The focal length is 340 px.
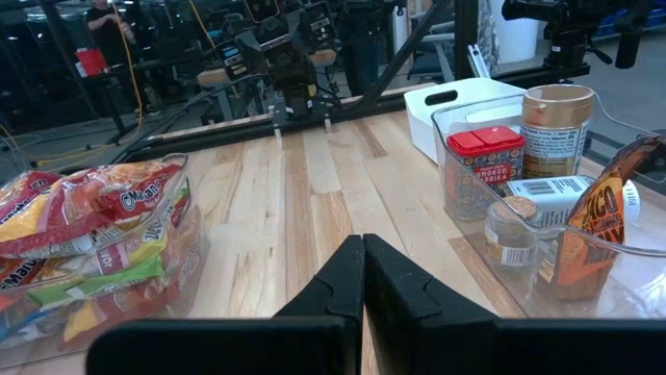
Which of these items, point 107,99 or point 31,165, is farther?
point 107,99

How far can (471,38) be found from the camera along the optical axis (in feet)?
2.190

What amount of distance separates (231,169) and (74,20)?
4903mm

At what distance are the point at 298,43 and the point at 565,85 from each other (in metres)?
0.352

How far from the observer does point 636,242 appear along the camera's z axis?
29.4cm

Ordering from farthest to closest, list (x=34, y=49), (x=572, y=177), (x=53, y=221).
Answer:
1. (x=34, y=49)
2. (x=572, y=177)
3. (x=53, y=221)

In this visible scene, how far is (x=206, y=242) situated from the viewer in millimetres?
394

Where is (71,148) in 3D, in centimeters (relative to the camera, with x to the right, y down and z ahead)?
(-312.3, -50.0, 394.5)

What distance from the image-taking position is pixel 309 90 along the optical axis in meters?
0.691

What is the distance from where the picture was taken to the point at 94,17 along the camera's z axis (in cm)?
383.3

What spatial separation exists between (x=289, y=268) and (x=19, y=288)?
0.219m

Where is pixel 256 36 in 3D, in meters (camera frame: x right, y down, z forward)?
(-0.118, -0.231, 0.505)

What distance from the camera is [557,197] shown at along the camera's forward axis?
0.960ft

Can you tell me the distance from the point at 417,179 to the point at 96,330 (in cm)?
38.4

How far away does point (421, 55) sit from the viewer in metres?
2.789

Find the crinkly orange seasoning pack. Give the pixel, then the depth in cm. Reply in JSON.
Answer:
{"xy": [591, 239], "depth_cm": 18.9}

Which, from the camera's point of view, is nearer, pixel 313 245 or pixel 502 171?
pixel 502 171

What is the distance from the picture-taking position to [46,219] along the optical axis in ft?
0.846
